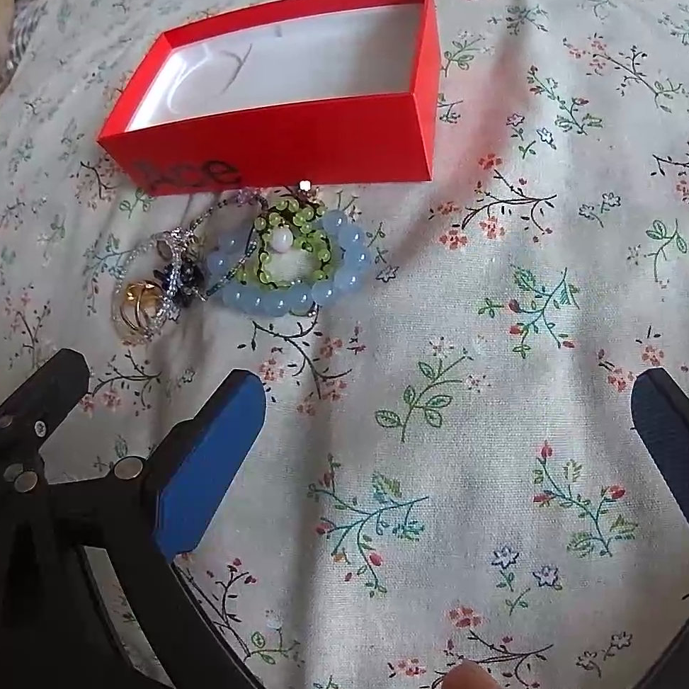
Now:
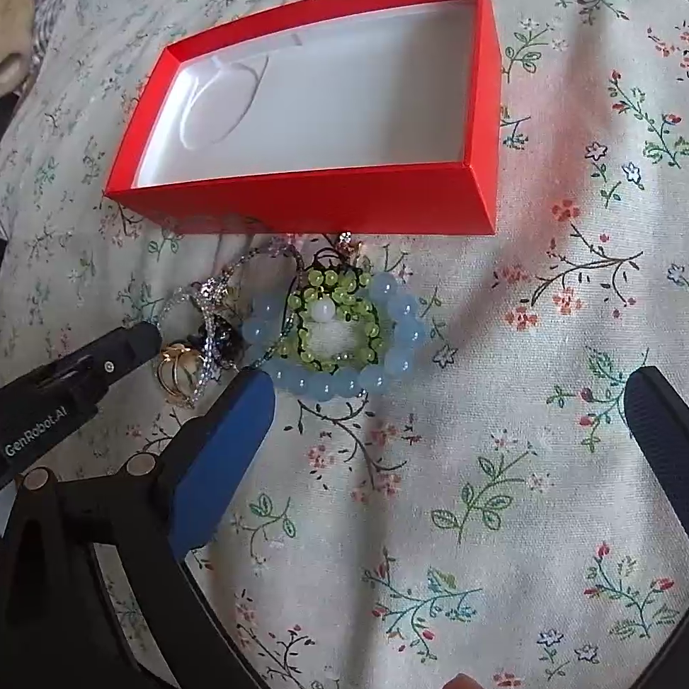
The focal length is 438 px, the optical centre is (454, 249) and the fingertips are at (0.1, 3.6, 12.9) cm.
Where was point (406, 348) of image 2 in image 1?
[353, 268]
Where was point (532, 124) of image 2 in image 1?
[464, 106]
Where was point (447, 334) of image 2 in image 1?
[390, 258]
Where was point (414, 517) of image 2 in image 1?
[359, 421]
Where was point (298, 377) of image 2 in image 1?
[255, 297]
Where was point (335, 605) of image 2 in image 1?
[278, 528]
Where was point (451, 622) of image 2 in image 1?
[399, 542]
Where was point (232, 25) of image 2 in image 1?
[223, 17]
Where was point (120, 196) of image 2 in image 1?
[111, 142]
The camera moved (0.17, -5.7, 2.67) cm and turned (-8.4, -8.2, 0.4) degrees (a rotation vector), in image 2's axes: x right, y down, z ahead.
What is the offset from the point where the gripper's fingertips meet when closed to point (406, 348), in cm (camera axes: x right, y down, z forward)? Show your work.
In image 1: (353, 268)
Lens distortion: small
Without the rotation = (353, 268) rotated by (8.4, 8.2, -0.4) degrees = (417, 204)
Shift in y = 204 - 348 = -144 px
Pixels from centre = 204 - 249 = -45 px
Depth = (focal length * move down - pixels from centre * move ahead) / shift = (438 * (-5.7) - (-45) * 2.67) / (-144) = (-2496.6 - (-120.15)) / (-144) = -2376.45 / (-144) = 16.5 cm
Right of the camera = (x - centre x) * depth / focal length = (406 - 454) * 16.5 / 438 = -1.8 cm
Down from the camera = (y - centre y) * depth / focal length = (348 - 249) * 16.5 / 438 = 3.7 cm
From the fingertips = (right, down, depth) - fingertips = (-1.8, 3.7, 16.5) - (0.1, 3.6, 12.9) = (-1.9, 0.1, 3.6) cm
If I closed now, would that point be between the fingertips? no
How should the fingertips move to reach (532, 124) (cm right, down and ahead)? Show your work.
In image 1: (464, 106)
Lens distortion: small
Without the rotation = (464, 106) rotated by (8.4, 8.2, -0.4) degrees = (529, 28)
Shift in y = 28 - 124 = -96 px
Pixels from centre = 28 - 249 = -221 px
Depth = (focal length * move down - pixels from centre * move ahead) / shift = (438 * (-5.7) - (-221) * 2.67) / (-96) = (-2496.6 - (-590.07)) / (-96) = -1906.53 / (-96) = 19.9 cm
Right of the camera ~ 3.7 cm
Down from the camera ~ -5.9 cm
From the fingertips = (right, down, depth) - fingertips = (3.7, -5.9, 19.9) - (0.1, 3.6, 12.9) = (3.6, -9.5, 7.0) cm
If I closed now, would that point be between the fingertips? no
